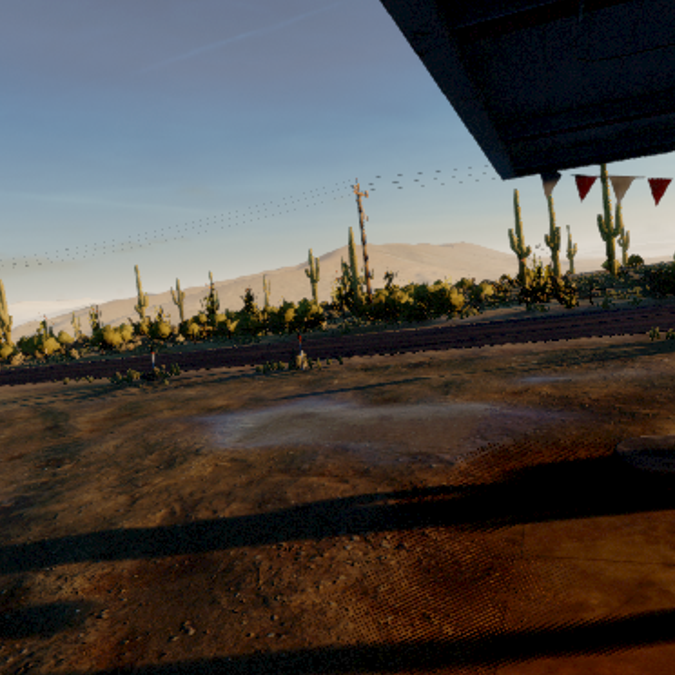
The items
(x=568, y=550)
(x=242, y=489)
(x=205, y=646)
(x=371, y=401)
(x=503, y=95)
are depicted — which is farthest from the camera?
(x=371, y=401)

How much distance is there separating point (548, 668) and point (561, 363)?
11.0 m

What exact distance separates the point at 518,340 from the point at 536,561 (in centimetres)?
1372

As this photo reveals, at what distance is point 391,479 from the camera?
764 cm

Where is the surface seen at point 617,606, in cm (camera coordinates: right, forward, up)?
(206, 435, -198)

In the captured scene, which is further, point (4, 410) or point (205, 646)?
point (4, 410)

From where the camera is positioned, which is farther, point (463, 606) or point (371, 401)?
point (371, 401)

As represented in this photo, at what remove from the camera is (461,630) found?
4.32m

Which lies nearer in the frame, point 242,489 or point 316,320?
point 242,489

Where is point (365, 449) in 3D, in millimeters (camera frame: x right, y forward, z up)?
(439, 9231, -1754)

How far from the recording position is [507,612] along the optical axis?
176 inches

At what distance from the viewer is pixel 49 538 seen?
276 inches

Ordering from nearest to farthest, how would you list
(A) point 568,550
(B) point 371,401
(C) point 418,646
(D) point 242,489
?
(C) point 418,646
(A) point 568,550
(D) point 242,489
(B) point 371,401

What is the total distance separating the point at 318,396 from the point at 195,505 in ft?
21.8

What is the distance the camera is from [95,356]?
39484 mm

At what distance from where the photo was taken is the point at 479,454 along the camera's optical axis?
831 centimetres

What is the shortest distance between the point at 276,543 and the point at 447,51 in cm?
481

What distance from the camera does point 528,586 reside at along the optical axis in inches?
187

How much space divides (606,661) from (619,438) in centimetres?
511

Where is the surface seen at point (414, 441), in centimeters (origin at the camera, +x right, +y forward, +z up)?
(121, 924, -164)

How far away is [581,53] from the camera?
4.93m

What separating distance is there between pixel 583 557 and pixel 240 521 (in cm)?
368

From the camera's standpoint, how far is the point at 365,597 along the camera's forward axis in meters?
4.88
